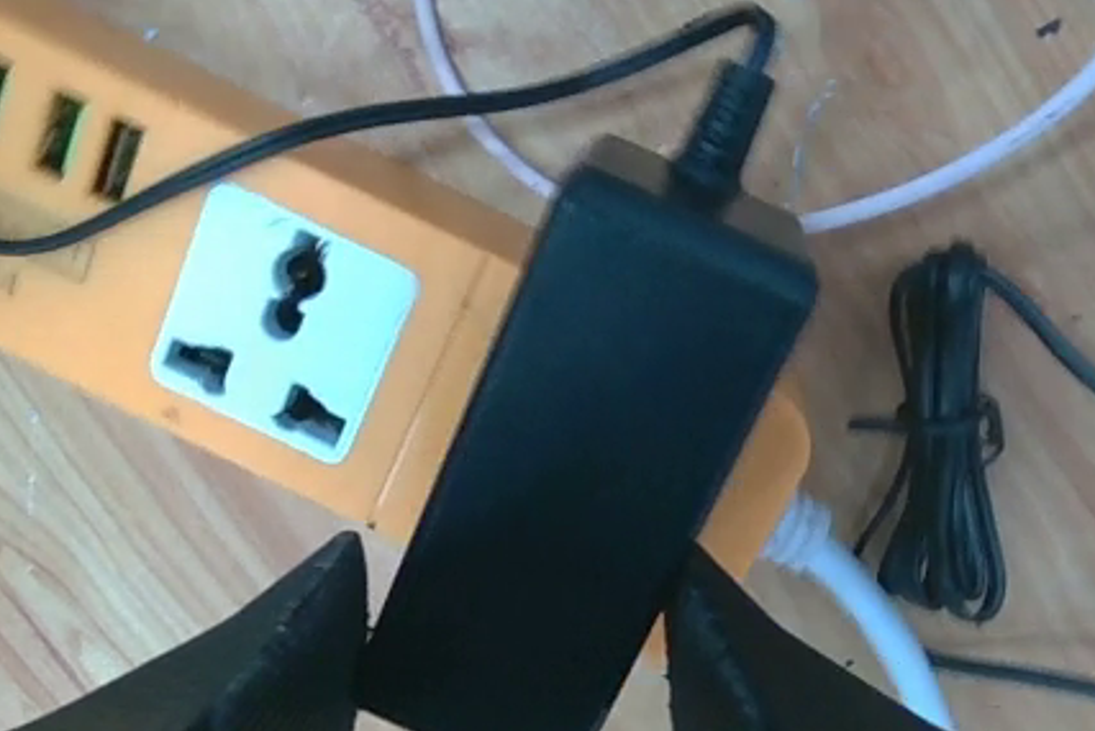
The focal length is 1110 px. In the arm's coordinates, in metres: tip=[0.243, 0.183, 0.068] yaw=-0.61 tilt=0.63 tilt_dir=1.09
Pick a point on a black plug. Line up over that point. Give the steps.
Black plug: pixel (583, 445)
Going straight down, the gripper lands at: (515, 556)
Offset right in the image ≈ 0.010 m
Offset up in the image ≈ 0.022 m
Image right, in the arm's axes = (cos(yaw), sin(yaw)) = (cos(-0.61), sin(-0.61)) = (0.820, -0.573)
Image up, in the arm's axes = (-sin(yaw), cos(yaw)) = (0.573, 0.820)
Move = offset right * image right + offset up * image up = 0.010 * (0.820, -0.573) + 0.022 * (0.573, 0.820) = (0.021, 0.012) m
Goal = tip + move = (0.243, 0.183) + (0.021, 0.012) = (0.264, 0.195) m
Distance to move = sqrt(0.021^2 + 0.012^2) = 0.024 m
Already lined up (within 0.02 m)? 0.024 >= 0.02, so no
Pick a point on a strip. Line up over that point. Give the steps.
Strip: pixel (21, 303)
Going straight down, the gripper lands at: (515, 556)
Offset right in the image ≈ -0.081 m
Offset up in the image ≈ 0.030 m
Image right, in the arm's axes = (cos(yaw), sin(yaw)) = (cos(-0.61), sin(-0.61)) = (0.820, -0.573)
Image up, in the arm's axes = (-sin(yaw), cos(yaw)) = (0.573, 0.820)
Move = offset right * image right + offset up * image up = -0.081 * (0.820, -0.573) + 0.030 * (0.573, 0.820) = (-0.049, 0.071) m
Goal = tip + move = (0.243, 0.183) + (-0.049, 0.071) = (0.194, 0.254) m
Distance to move = sqrt((-0.049)^2 + 0.071^2) = 0.086 m
Already lined up (within 0.02 m)? 0.086 >= 0.02, so no
